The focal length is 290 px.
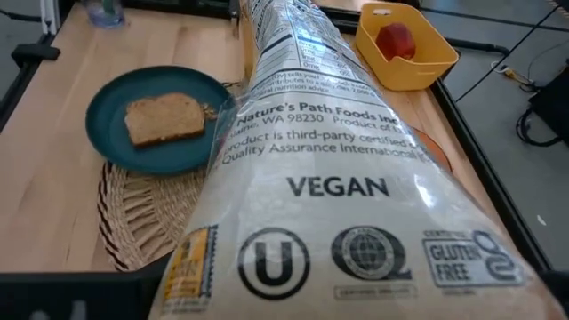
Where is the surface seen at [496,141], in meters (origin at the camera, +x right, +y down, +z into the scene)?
(1.392, -0.130, 1.847)

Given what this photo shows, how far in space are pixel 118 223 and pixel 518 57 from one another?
3.44 meters

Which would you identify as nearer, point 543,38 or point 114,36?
point 114,36

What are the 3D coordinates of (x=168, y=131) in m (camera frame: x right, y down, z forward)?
(-0.159, -0.043, 0.398)

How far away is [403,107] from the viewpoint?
558mm

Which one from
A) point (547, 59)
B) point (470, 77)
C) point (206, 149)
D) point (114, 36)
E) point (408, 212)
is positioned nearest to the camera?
point (408, 212)

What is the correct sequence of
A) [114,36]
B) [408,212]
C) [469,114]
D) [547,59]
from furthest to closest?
[547,59] → [469,114] → [114,36] → [408,212]

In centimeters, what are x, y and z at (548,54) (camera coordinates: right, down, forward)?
(256.6, -103.5, 274.7)

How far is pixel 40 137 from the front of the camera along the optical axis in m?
0.38

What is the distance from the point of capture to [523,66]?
2525 mm

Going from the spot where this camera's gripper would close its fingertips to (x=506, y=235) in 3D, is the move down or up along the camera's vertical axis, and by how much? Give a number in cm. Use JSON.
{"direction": "down", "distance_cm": 9.4}

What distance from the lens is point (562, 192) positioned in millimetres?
1694

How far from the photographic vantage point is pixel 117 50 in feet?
1.64

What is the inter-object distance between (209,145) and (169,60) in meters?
0.21

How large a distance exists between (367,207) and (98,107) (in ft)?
1.42

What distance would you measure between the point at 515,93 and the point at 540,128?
0.36 m

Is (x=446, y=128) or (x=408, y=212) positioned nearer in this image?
(x=408, y=212)

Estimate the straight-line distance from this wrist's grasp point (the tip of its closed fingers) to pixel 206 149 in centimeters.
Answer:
31.9

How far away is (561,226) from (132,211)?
2.10 m

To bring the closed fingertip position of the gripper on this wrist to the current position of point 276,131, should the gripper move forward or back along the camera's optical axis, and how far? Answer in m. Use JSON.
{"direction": "back", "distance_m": 0.033}

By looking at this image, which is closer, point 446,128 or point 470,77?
point 446,128

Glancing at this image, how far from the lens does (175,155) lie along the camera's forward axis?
0.39 m

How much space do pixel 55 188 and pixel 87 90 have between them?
17.3cm

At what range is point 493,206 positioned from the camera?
46.0cm

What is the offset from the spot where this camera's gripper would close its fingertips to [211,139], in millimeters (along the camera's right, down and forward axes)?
(-114, -51, 307)

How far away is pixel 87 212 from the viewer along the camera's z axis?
13.15 inches

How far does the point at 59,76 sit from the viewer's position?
0.44m
